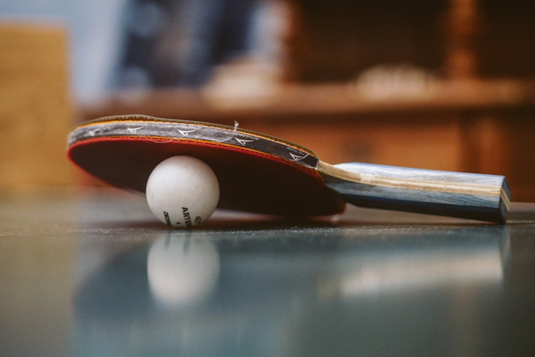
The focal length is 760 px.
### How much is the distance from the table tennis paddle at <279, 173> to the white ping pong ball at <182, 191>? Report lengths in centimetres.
5.3

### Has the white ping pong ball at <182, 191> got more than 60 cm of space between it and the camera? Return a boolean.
False

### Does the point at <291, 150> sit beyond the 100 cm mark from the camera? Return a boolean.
False

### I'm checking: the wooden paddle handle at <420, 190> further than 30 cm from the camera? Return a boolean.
True

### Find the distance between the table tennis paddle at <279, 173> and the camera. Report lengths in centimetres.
40.8

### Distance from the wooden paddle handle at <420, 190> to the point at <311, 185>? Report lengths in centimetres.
6.3

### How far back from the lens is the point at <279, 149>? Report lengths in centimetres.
39.3

